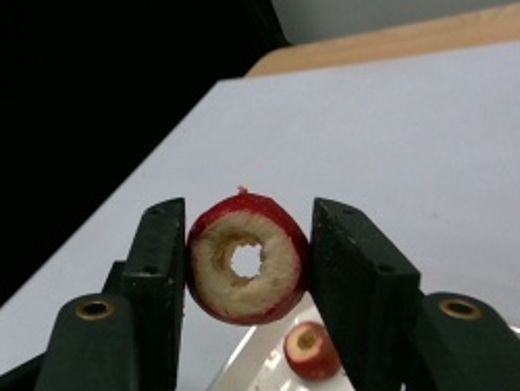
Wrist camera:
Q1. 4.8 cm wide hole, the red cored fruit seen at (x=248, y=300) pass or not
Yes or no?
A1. Yes

